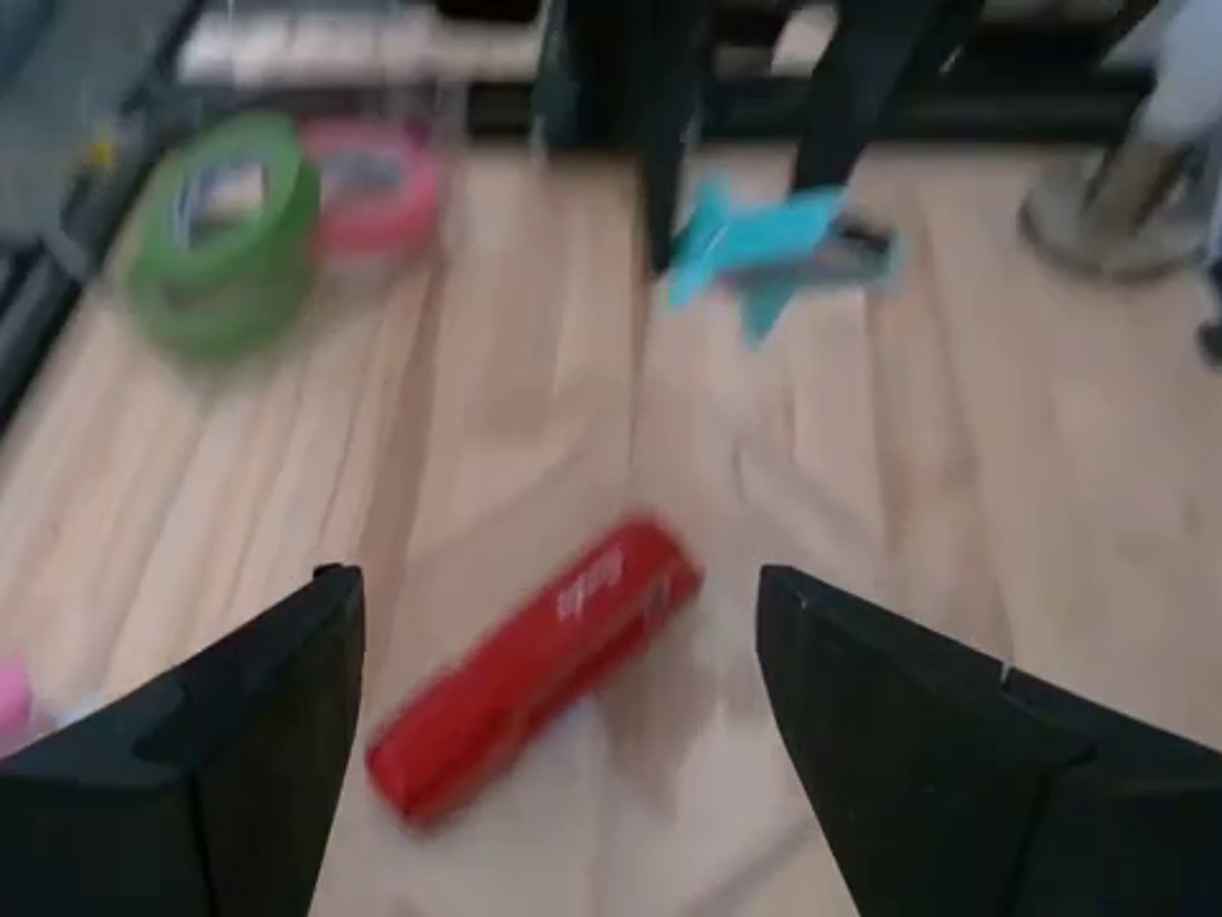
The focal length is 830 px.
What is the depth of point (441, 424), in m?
0.488
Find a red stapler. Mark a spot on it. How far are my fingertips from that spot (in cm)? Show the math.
Where the fingertips would meet: at (569, 610), depth ≈ 11.0 cm
Red stapler: at (533, 668), depth ≈ 34.0 cm
Ahead = object depth − fingertip depth = 34.0 − 11.0 = 23.0 cm
Right of the fingertips ≈ 0.6 cm
Down from the fingertips ≈ 6.4 cm
Straight-line distance = √(ahead² + right² + down²) = √(23.0² + 0.6² + 6.4²) = 23.9 cm
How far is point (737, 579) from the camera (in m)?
0.413
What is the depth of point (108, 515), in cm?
47.7
